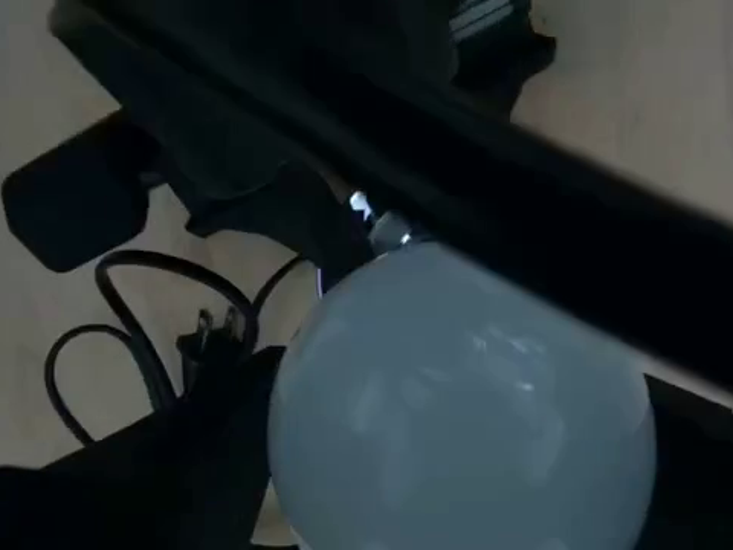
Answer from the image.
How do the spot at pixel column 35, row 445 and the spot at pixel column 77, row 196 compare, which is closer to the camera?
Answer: spot at pixel column 77, row 196
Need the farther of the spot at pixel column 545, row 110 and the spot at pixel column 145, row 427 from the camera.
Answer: spot at pixel column 545, row 110
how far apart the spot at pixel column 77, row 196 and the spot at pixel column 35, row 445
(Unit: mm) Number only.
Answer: 171
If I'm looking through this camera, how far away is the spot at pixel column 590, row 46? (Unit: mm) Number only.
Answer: 186
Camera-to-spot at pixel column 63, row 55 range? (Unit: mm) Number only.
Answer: 201
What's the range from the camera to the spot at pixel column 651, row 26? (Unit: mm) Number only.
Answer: 183
